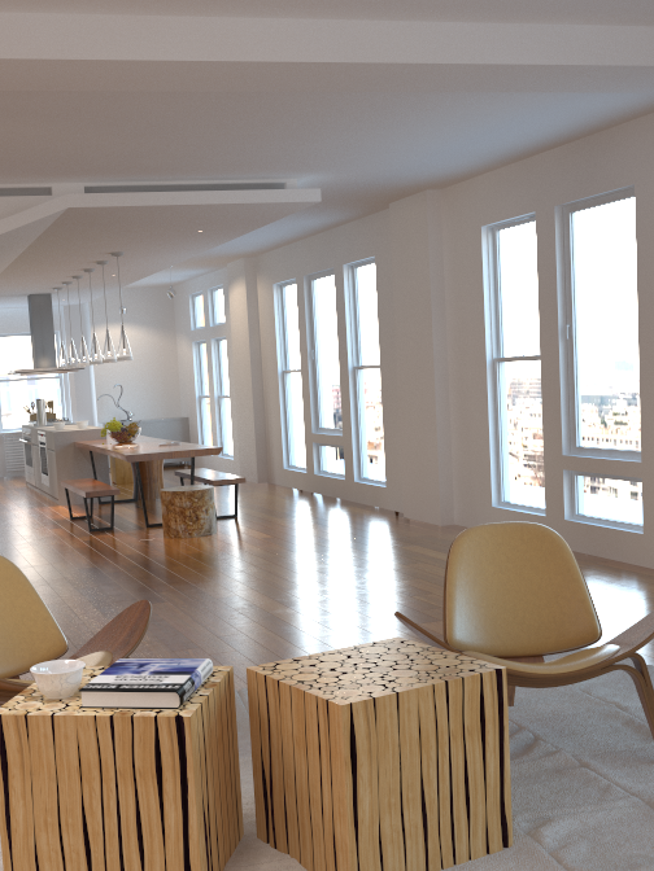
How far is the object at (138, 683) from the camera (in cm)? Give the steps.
Edge pixels: (86, 683), (204, 682)
Actual size ≈ 32.3 cm
Size in the image = √((204 - 86)² + (683 - 682)²) = 118 px
Focal length ≈ 1150 px
Depth = focal length × actual size / size in the image = 1150 × 32.3 / 118 = 314.8 cm
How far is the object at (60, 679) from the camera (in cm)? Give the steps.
Edge pixels: (30, 673), (82, 673)
Actual size ≈ 14.4 cm
Size in the image = 82 - 30 = 52 px
Depth = focal length × actual size / size in the image = 1150 × 14.4 / 52 = 318.5 cm
